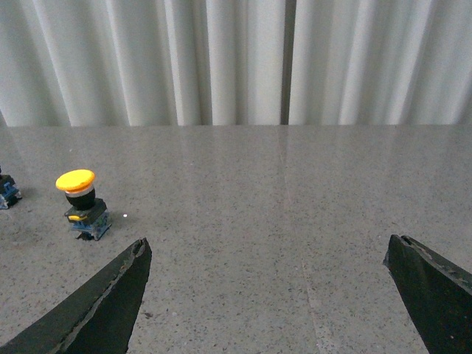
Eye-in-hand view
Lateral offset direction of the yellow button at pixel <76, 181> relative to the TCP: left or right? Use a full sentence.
To reach the yellow button at pixel <76, 181>, the hand has to go left.

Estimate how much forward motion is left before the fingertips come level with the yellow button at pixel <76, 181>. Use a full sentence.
The along-axis distance from the fingertips to the yellow button at pixel <76, 181> works out to 0.195 m.

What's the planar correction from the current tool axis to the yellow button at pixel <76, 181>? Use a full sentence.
The sideways and vertical offset from the gripper's axis to the yellow button at pixel <76, 181> is 0.180 m to the left and 0.088 m down.

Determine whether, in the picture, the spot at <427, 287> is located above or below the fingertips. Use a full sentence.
The spot at <427, 287> appears below the fingertips in the picture.

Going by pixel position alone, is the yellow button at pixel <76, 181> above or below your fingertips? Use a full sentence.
In the 2D image, the yellow button at pixel <76, 181> is above the fingertips.

